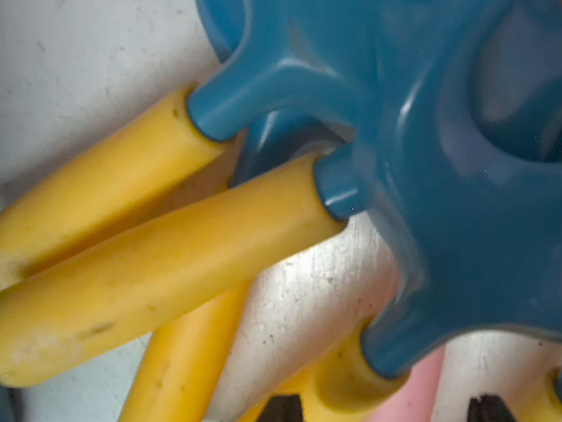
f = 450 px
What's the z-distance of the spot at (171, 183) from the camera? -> 11.3 cm
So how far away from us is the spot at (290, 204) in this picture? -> 9.7 cm
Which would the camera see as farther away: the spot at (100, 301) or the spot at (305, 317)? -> the spot at (305, 317)
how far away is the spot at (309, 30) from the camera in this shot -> 7.7 cm
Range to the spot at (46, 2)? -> 14.1 cm
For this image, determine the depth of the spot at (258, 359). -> 16.4 cm
